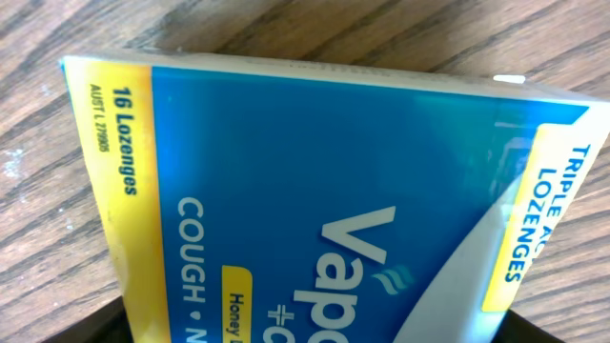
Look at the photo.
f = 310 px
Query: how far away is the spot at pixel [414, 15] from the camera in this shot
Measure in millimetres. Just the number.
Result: 67
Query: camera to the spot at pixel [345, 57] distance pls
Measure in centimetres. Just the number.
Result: 7.0
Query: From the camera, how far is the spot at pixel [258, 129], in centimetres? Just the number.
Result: 4.5
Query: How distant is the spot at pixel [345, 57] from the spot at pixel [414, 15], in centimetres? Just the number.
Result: 1.7
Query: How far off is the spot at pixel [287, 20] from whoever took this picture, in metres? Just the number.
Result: 0.067
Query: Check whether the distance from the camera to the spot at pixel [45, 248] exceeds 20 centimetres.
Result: no
